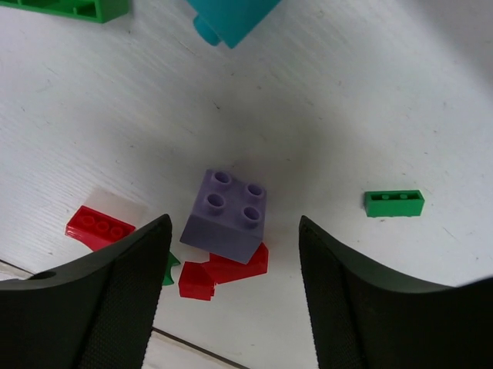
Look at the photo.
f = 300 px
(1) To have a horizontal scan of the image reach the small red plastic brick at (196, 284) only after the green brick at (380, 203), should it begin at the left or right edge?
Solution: Right
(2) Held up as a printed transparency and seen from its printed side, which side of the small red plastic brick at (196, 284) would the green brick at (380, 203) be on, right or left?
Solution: Right
